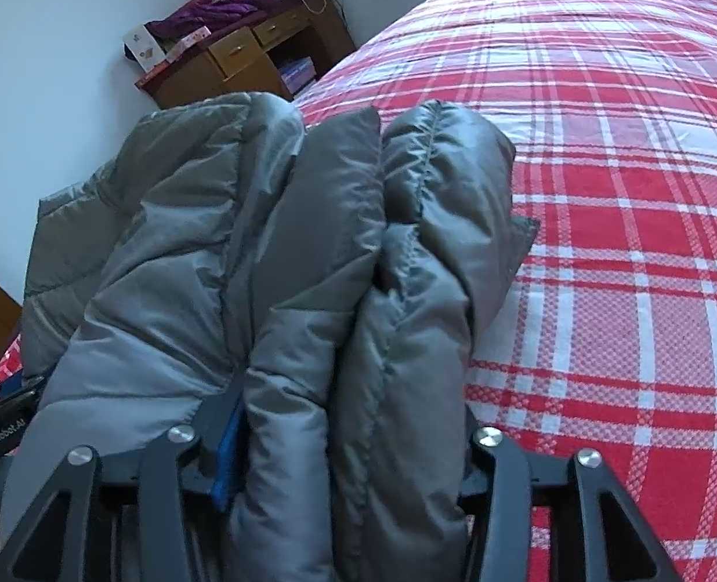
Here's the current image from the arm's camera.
Tell me how far into the scene the surface at (478,489) sits, measured from the camera.
A. 29.4 cm
B. 6.9 cm
C. 14.2 cm
B. 6.9 cm
What's the depth of the surface at (333,484) in this frame?
A. 31.5 cm
B. 16.0 cm
C. 8.2 cm
D. 4.2 cm
C. 8.2 cm
Which of these two is further from the camera: the surface at (396,578), the surface at (78,141)?
A. the surface at (78,141)
B. the surface at (396,578)
A. the surface at (78,141)
Quick one: the surface at (264,314) or the surface at (365,556), which is farther out from the camera?
A. the surface at (264,314)
B. the surface at (365,556)
A. the surface at (264,314)
How far from the camera would you say the surface at (377,353) is?
A. 14.1 cm
B. 3.4 cm
C. 8.8 cm
D. 5.5 cm
C. 8.8 cm
Report the point-to-point distance between the surface at (78,141) and the surface at (365,556).
A. 188.6 cm
B. 331.3 cm
A. 188.6 cm
